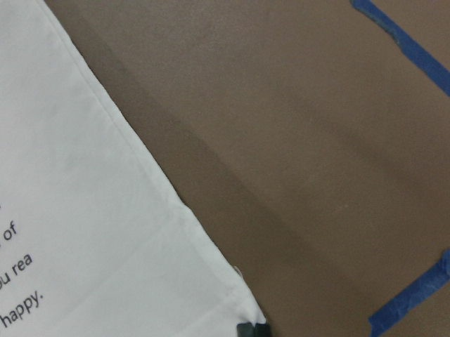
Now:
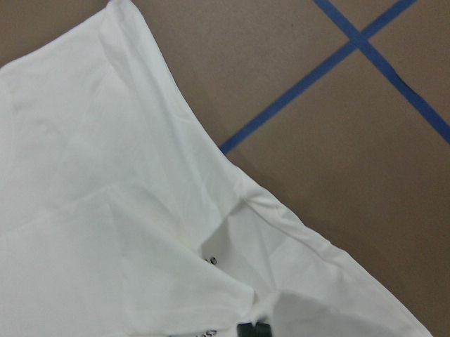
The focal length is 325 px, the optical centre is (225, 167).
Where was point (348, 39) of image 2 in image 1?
out of view
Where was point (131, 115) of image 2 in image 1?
out of view
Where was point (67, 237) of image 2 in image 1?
out of view
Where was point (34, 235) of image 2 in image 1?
out of view
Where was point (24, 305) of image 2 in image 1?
out of view
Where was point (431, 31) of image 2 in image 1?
out of view
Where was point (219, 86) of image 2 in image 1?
out of view
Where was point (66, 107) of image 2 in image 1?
out of view
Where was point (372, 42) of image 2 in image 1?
out of view
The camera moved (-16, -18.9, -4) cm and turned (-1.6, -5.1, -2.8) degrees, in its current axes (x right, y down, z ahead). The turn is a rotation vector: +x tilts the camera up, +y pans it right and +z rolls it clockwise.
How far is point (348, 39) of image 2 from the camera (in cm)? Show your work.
Match in image 1: out of view, so can't triangulate
Depth by eye ≈ 29.1 cm
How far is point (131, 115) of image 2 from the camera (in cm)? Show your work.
Match in image 1: out of view, so can't triangulate
Depth by eye ≈ 33.7 cm
